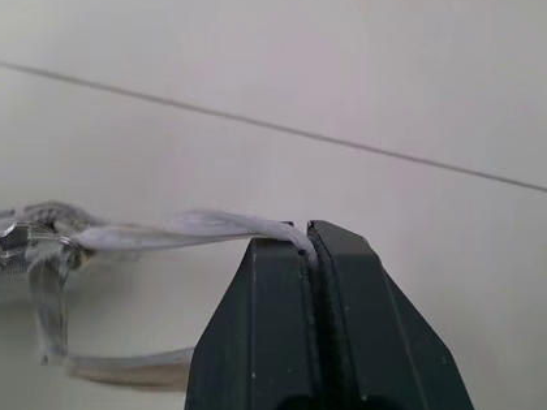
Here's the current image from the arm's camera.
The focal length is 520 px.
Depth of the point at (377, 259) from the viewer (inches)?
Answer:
3.1
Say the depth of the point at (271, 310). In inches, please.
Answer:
2.7
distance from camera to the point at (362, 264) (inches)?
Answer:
3.0
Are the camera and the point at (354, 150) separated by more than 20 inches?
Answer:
No
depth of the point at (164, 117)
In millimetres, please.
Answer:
270
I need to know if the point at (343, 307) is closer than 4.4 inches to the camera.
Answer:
Yes
